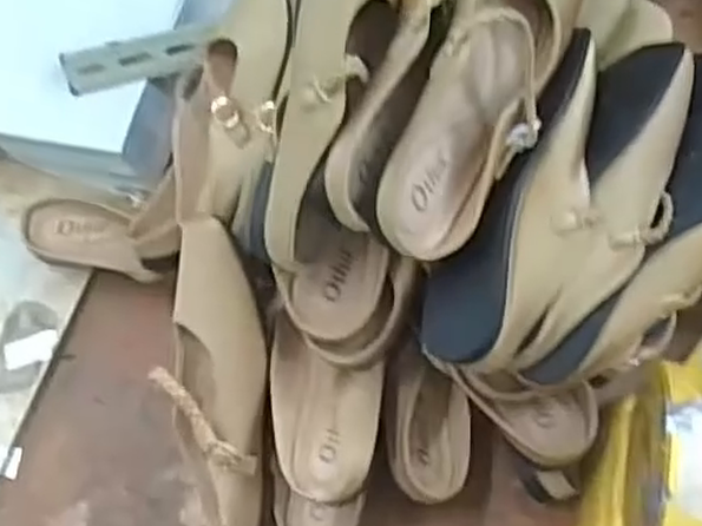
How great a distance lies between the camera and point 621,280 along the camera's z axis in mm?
488

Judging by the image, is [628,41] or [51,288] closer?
[628,41]

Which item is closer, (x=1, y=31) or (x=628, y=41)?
(x=628, y=41)

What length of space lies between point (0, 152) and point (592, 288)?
1.744ft

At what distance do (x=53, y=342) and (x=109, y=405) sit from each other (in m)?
0.068

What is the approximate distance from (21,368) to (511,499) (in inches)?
15.36

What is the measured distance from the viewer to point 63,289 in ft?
2.345

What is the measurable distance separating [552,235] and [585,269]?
29 millimetres

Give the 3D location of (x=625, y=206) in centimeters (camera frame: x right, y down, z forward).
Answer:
(16.2, -3.3, 48.4)

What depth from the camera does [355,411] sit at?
0.544m

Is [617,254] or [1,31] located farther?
[1,31]

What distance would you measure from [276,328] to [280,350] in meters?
0.015

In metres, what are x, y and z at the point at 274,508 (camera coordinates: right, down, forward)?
(-0.053, 0.174, 0.606)

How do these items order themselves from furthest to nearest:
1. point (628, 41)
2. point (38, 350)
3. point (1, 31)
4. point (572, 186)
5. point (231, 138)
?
point (1, 31)
point (38, 350)
point (231, 138)
point (628, 41)
point (572, 186)

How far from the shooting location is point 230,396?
0.556m

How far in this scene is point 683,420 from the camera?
414mm

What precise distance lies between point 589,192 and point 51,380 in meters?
0.446

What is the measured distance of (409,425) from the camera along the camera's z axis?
1.881 ft

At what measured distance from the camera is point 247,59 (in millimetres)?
632

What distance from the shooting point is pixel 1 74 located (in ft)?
2.727

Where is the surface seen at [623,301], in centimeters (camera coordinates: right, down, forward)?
(16.4, 2.3, 49.5)

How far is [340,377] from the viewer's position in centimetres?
56.0

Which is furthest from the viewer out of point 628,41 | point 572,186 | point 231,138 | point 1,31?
point 1,31
